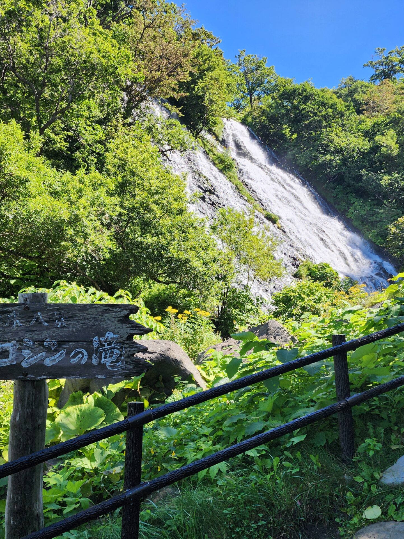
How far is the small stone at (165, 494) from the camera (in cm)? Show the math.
Opposite edges: (146, 500), (178, 488)
True size ≈ 21.8 cm
Size in pixels = √((178 − 146)² + (500 − 488)²) = 34 px
Focal length ≈ 380 px
Depth = focal length × true size ÷ size in pixels = 380 × 21.8 ÷ 34 = 243.6 cm
